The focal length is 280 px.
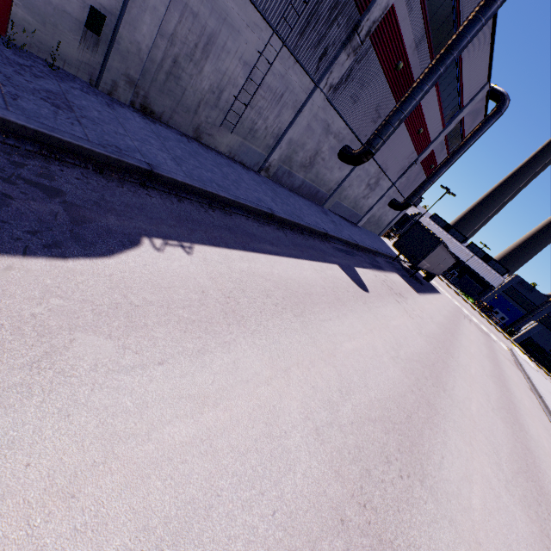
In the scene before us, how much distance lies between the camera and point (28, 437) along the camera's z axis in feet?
7.16

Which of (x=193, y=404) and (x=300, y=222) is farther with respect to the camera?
(x=300, y=222)

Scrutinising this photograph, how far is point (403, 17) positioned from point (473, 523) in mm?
18927

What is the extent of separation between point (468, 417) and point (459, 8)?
794 inches

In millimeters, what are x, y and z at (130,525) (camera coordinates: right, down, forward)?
(-1148, 1979, 2180)

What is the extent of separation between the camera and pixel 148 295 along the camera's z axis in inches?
159

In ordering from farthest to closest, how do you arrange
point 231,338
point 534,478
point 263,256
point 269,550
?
1. point 534,478
2. point 263,256
3. point 231,338
4. point 269,550

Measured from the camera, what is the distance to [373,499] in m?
3.88

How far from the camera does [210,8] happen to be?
8.80 m

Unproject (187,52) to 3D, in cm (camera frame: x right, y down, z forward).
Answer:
(-298, -755, 930)

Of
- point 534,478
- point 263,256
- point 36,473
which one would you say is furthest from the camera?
point 534,478

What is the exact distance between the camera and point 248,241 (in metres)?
7.88

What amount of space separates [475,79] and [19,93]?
28.1 m

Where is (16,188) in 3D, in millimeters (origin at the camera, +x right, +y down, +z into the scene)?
(-3732, -1261, 3975)

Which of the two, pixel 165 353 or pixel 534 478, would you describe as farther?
pixel 534 478

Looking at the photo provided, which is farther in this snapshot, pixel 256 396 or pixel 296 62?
pixel 296 62

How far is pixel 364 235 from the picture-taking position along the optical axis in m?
25.2

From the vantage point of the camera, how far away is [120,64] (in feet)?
27.5

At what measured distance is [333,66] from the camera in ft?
41.9

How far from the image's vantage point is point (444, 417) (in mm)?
7449

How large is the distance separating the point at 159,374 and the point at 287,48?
13.0 m

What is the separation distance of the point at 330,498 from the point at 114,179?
6.74m

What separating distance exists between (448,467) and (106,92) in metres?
13.6
